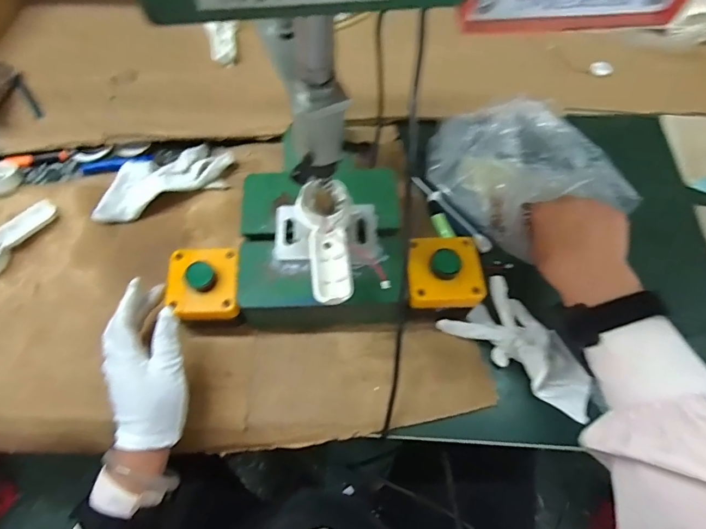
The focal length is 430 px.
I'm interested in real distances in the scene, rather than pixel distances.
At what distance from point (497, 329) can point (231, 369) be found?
0.266 m

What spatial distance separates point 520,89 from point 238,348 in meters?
0.516

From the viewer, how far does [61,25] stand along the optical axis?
67.2 cm

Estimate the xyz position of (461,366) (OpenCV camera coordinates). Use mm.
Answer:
(104, 100, 433)

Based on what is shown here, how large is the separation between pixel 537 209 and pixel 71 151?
54.8cm

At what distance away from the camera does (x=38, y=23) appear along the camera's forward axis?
656mm

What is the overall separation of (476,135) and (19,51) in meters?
0.677

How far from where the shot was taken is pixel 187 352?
1.391ft

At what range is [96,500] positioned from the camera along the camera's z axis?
0.350 meters

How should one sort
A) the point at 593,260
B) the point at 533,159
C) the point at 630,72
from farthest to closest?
1. the point at 630,72
2. the point at 533,159
3. the point at 593,260

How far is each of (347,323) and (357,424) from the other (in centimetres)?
10.9

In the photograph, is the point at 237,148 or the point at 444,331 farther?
the point at 237,148

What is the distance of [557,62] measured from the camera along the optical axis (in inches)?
24.89

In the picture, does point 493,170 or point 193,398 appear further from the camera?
point 493,170

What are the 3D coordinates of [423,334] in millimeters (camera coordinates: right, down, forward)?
(69, 71, 443)

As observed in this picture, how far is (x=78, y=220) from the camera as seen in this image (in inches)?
18.88

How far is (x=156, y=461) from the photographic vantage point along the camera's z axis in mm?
368

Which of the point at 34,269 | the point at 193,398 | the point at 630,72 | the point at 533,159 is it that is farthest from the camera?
the point at 630,72

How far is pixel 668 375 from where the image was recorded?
332mm

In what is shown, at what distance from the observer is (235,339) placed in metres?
0.441

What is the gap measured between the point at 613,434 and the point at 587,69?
1.695ft

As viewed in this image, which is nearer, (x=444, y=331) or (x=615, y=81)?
(x=444, y=331)

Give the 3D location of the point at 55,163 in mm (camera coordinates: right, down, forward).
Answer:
(-377, -128, 520)
